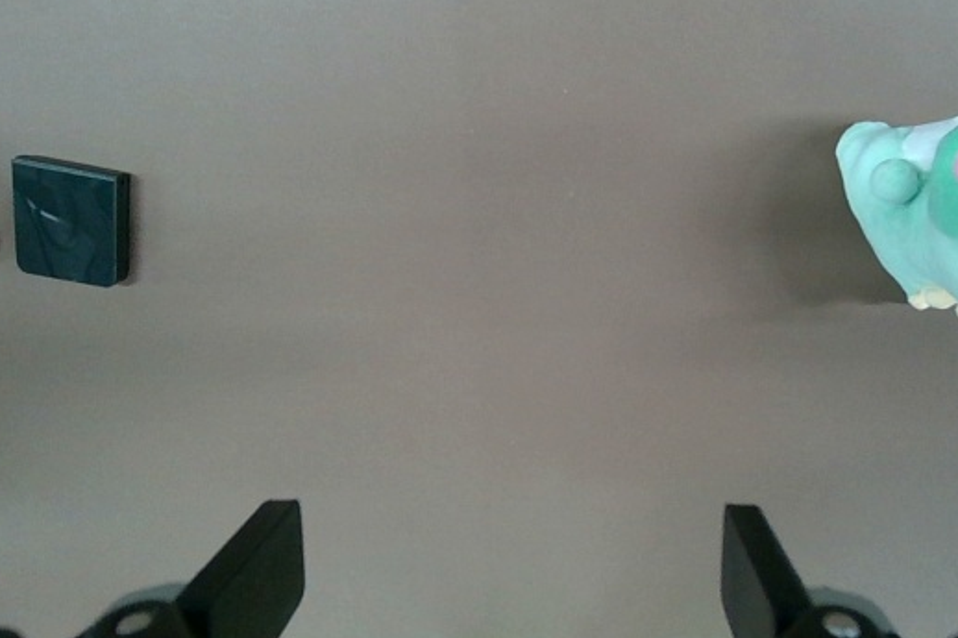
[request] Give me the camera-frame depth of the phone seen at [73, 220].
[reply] Around 49.9 centimeters
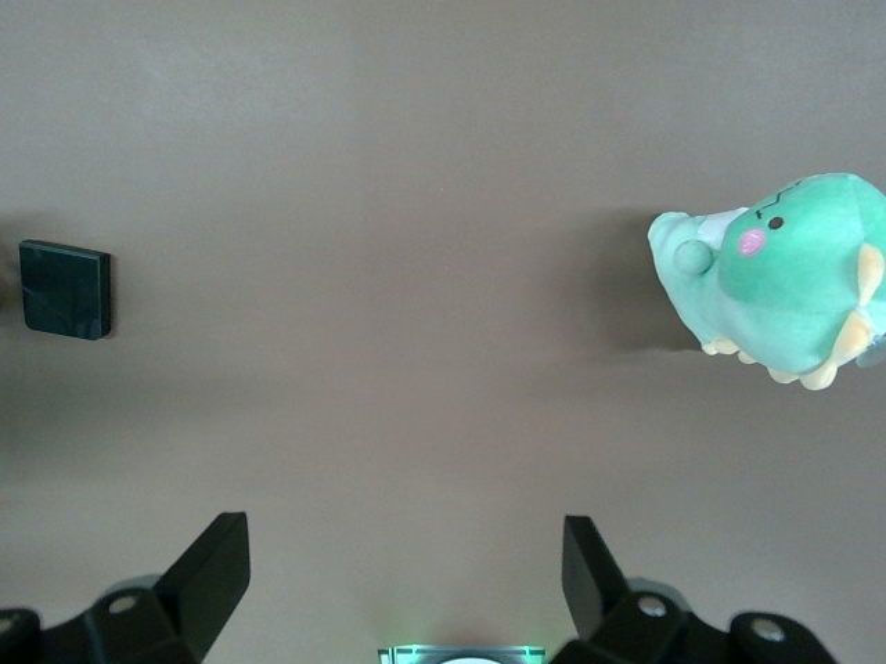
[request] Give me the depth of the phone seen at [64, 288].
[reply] Around 49.0 centimeters
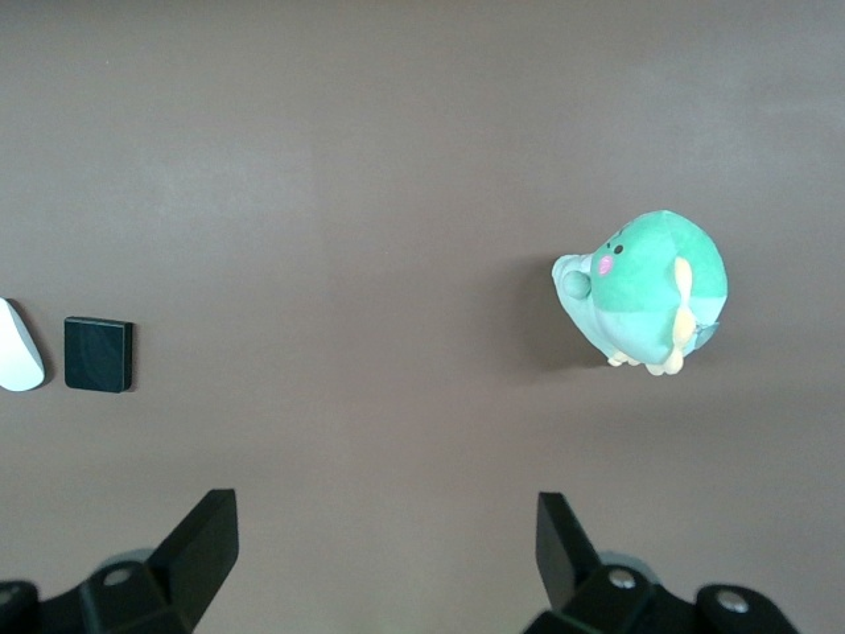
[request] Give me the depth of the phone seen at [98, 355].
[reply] Around 59.4 centimeters
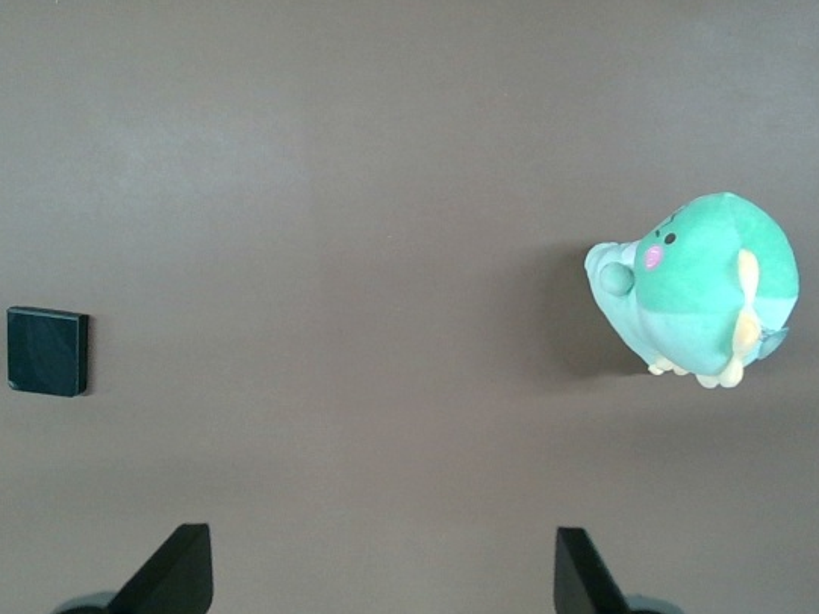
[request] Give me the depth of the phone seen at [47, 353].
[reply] Around 57.7 centimeters
